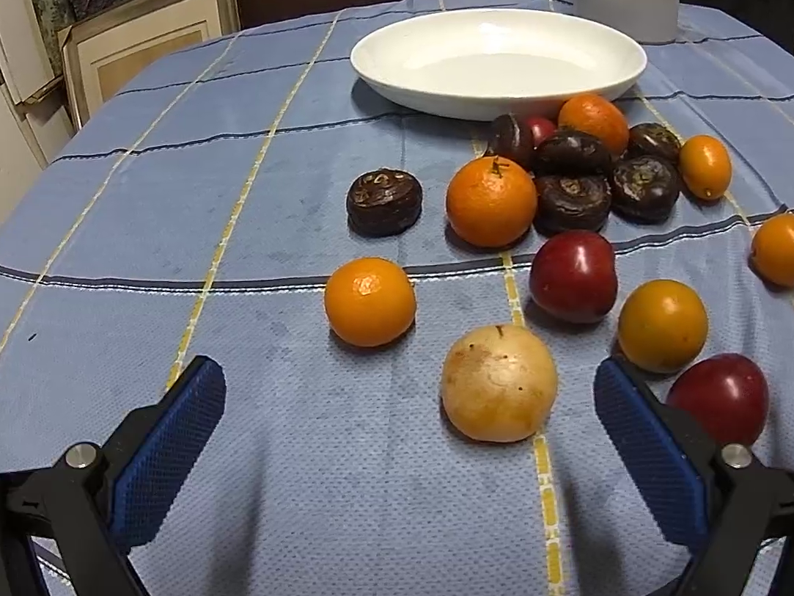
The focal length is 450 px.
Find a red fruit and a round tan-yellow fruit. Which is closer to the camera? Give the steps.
Red fruit: pixel (571, 277), depth ≈ 16.5 cm
Round tan-yellow fruit: pixel (498, 386), depth ≈ 13.6 cm
Comparison: 13.6 < 16.5
Closer to the camera: round tan-yellow fruit
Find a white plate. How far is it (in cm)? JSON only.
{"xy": [490, 62], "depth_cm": 40.4}
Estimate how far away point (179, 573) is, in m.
0.112
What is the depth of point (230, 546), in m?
0.123
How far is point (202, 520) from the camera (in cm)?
13.0
